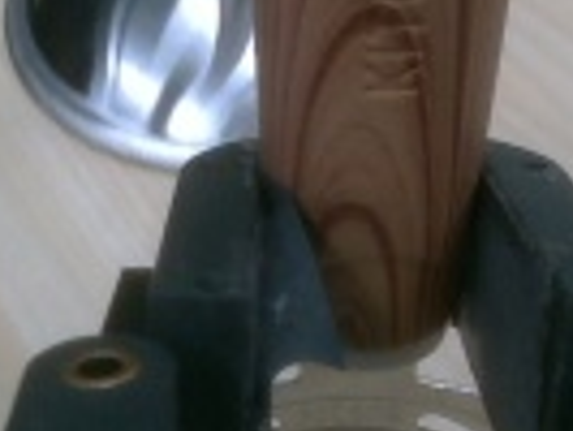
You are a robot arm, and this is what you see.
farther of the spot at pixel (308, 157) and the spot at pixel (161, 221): The spot at pixel (161, 221).
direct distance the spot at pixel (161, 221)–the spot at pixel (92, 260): 2 cm.
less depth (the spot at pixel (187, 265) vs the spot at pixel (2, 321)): The spot at pixel (187, 265).
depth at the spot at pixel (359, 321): 9 cm.
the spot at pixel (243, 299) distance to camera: 7 cm.
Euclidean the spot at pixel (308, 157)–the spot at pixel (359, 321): 2 cm.
